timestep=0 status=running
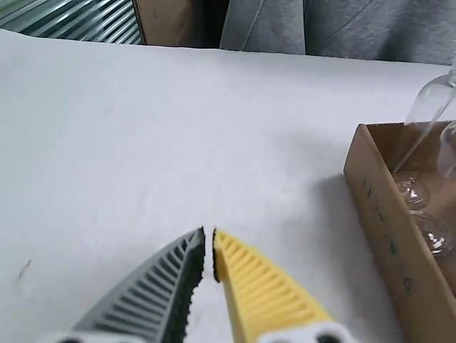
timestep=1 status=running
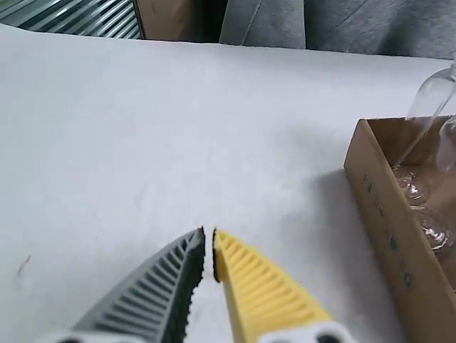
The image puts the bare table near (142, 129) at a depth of 34.0 cm.
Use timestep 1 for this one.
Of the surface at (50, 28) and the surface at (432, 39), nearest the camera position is the surface at (432, 39).
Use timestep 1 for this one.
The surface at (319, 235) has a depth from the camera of 24.5 cm.
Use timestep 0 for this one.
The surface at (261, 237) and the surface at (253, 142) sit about 11.2 cm from each other.
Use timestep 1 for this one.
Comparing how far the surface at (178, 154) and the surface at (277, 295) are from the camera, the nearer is the surface at (277, 295).
